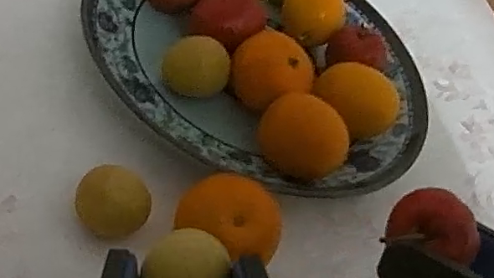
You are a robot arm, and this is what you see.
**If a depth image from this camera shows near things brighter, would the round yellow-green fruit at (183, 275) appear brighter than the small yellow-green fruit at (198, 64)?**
yes

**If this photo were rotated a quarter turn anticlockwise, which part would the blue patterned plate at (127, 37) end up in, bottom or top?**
bottom

